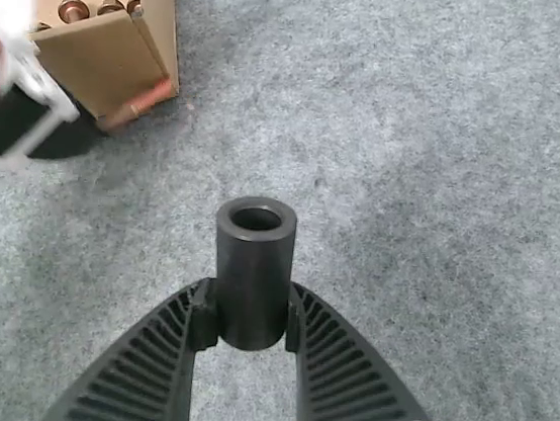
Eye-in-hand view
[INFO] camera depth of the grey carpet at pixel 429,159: 24.8cm
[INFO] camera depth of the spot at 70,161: 28.3cm
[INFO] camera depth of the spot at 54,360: 23.4cm
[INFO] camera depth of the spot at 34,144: 20.8cm
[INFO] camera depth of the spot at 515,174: 23.7cm
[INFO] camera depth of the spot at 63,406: 7.9cm
